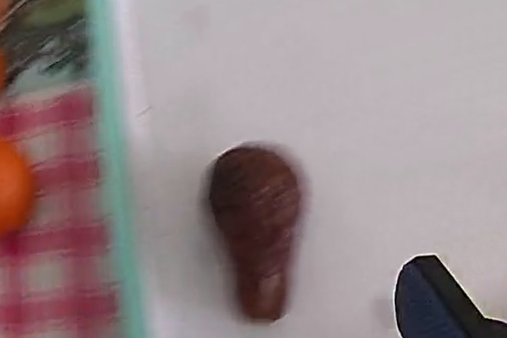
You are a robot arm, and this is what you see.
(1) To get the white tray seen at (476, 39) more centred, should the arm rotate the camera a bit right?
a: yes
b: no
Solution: a
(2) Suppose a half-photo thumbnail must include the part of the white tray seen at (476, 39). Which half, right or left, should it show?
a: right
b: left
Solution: a
